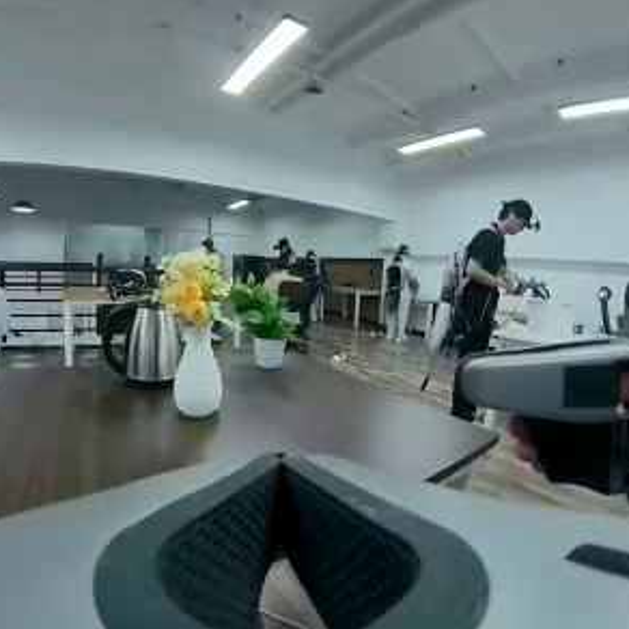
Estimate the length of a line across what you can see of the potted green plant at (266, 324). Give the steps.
True span ≈ 26.9 cm
Opposite edges: (248, 283), (282, 360)
Apparent span = sqrt((282 - 248)^2 + (360 - 283)^2) = 84 px
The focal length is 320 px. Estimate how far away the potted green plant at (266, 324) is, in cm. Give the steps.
Distance from the camera = focal length * true span / apparent span = 320 * 26.9 / 84 = 102.5 cm
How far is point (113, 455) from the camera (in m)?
0.474
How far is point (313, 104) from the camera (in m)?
4.051
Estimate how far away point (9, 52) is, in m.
2.506
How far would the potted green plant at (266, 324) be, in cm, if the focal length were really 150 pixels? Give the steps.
Distance from the camera = focal length * true span / apparent span = 150 * 26.9 / 84 = 48.0 cm
